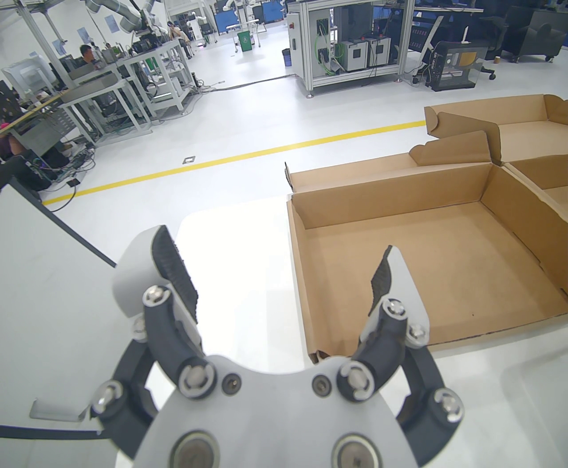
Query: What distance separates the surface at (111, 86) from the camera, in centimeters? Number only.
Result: 257.5
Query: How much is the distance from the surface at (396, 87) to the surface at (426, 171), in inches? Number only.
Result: 117.1
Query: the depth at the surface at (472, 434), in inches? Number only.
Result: 6.6
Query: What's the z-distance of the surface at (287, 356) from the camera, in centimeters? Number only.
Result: 24.3
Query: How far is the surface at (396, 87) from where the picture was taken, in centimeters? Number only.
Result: 243.2
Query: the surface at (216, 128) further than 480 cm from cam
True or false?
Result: False.
